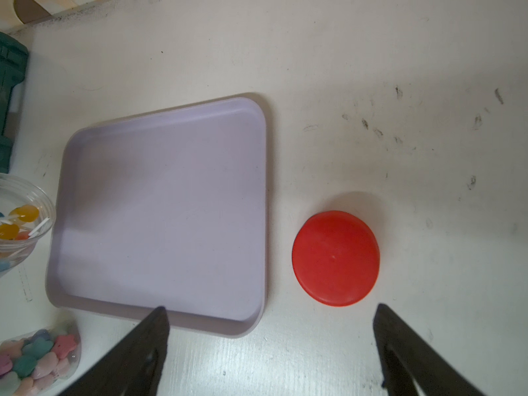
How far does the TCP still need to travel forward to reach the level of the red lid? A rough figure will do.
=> 7cm from the fingertips.
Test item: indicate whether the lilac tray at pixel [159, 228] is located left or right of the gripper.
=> Easy: left.
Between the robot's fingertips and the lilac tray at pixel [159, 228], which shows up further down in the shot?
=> The robot's fingertips are further down in the shot.
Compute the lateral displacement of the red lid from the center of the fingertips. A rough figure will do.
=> Estimate: 5cm to the right.
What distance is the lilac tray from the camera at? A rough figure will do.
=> About 26cm.
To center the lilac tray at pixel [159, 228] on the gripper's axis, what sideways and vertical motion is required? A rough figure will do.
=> You'd move 12cm to the left and 6cm down.
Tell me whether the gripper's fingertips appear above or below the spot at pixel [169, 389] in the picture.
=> In the picture, the gripper's fingertips are above the spot at pixel [169, 389].
